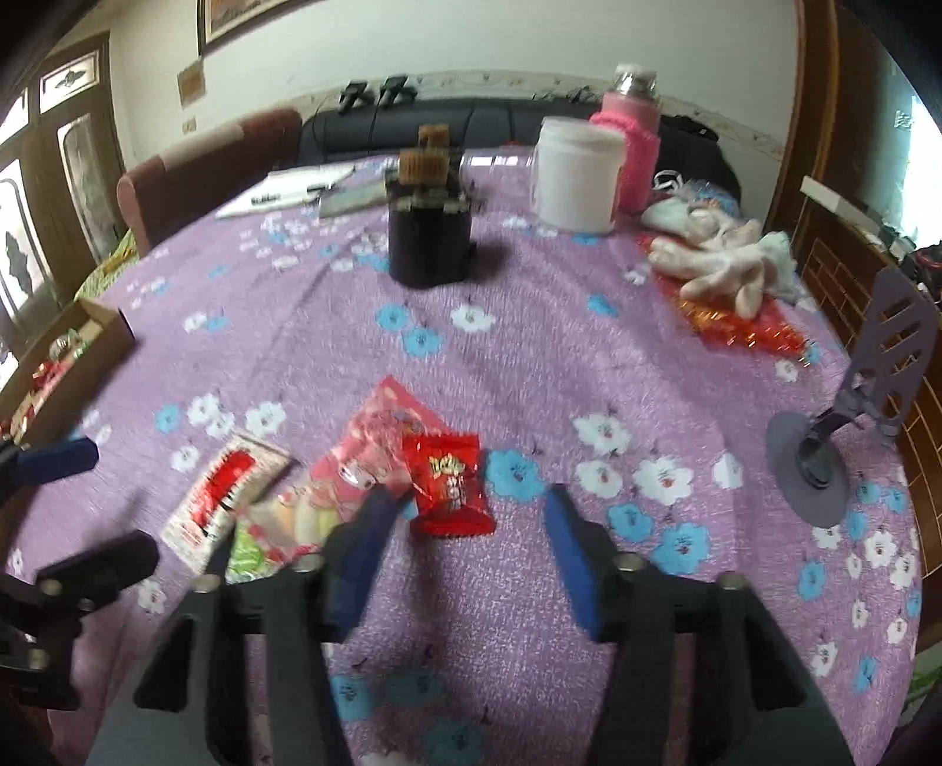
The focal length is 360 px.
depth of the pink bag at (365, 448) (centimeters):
14
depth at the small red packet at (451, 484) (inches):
5
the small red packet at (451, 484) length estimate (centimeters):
4
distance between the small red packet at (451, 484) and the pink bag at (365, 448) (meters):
0.04
